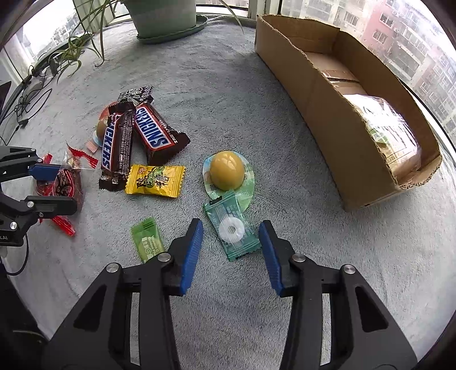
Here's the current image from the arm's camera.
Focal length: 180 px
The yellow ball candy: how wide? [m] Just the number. 0.026
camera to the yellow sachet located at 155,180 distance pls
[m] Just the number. 0.129
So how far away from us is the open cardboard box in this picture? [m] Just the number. 0.097
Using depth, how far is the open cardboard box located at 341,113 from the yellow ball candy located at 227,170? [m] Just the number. 0.092
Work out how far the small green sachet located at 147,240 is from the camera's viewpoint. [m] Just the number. 0.116
